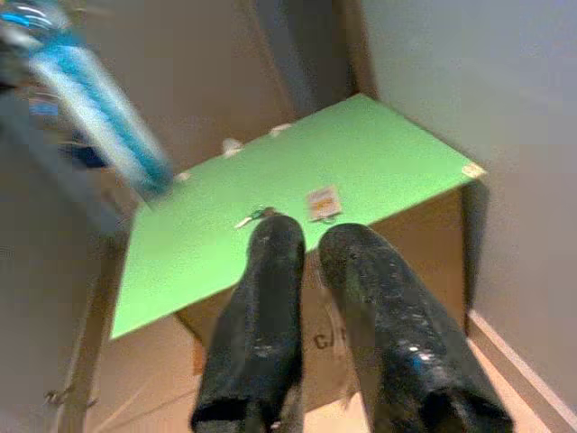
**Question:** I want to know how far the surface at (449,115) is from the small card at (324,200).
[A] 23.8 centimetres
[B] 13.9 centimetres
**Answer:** [A]

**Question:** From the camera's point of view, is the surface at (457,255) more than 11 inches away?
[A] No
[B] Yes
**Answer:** [B]

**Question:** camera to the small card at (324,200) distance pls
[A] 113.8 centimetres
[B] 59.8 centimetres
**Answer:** [B]

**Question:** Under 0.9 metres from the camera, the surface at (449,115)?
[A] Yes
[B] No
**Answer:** [A]

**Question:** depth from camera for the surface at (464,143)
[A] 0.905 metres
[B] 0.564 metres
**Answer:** [B]

